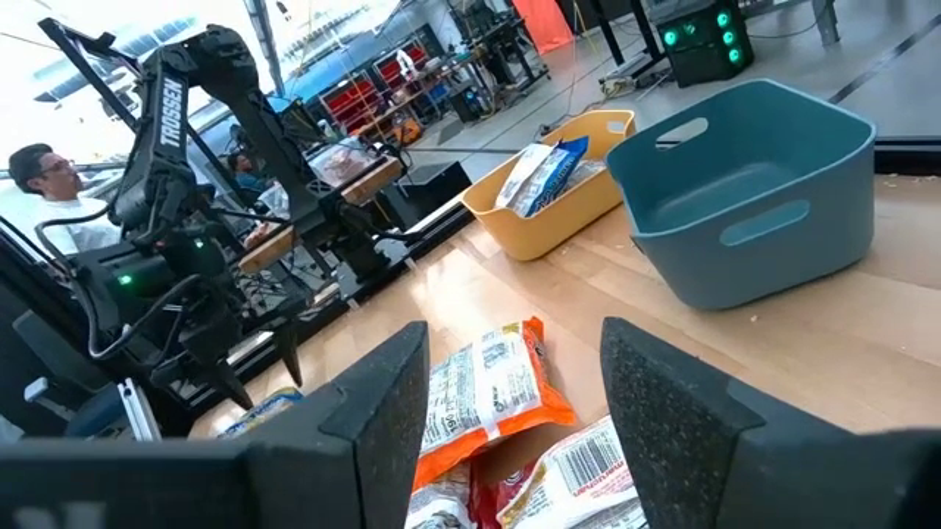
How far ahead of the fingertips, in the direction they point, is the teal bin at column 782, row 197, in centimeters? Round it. ~16 centimeters.
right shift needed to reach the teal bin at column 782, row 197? Yes.
